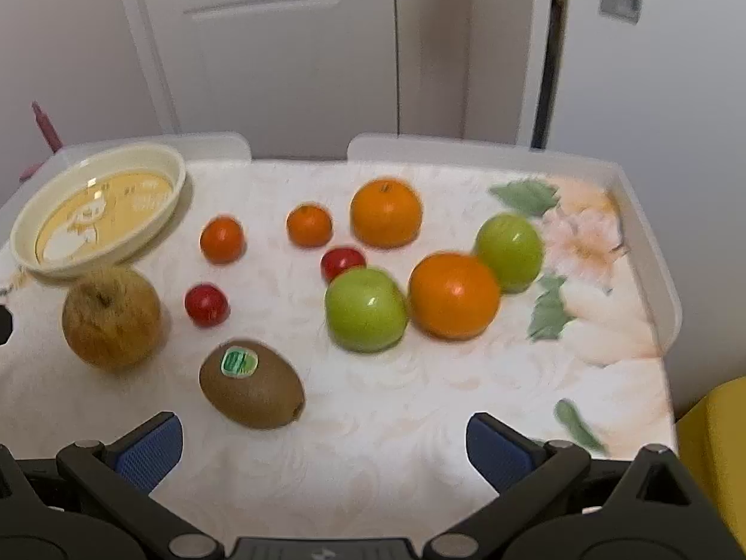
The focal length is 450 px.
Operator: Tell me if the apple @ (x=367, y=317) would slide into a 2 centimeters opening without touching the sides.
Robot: no
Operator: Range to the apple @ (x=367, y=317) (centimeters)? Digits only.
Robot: 26
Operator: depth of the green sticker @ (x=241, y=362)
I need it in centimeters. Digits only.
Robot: 25
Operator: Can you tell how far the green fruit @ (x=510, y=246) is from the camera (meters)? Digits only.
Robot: 0.28
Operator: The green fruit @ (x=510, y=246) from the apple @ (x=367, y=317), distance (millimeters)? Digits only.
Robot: 115
